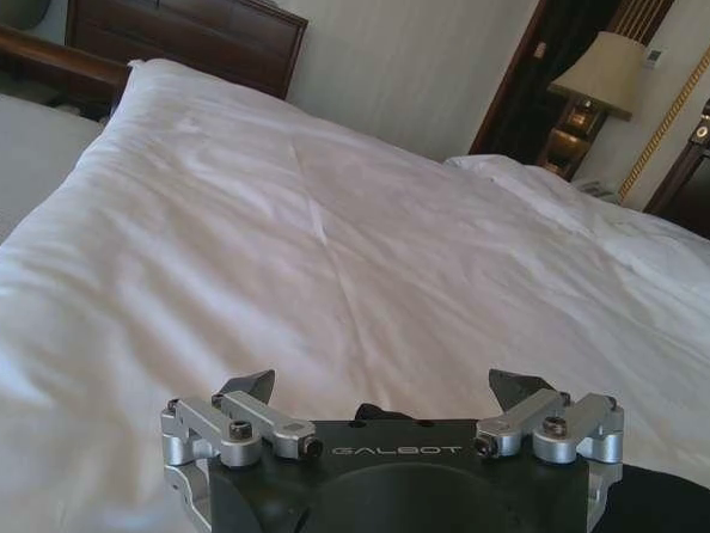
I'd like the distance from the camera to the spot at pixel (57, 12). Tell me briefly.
261.8 cm from the camera.
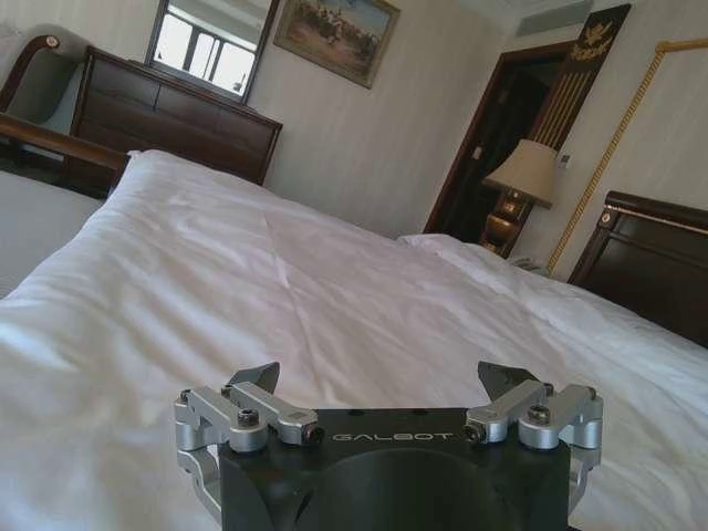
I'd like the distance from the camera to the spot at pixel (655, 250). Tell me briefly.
201.4 cm from the camera.
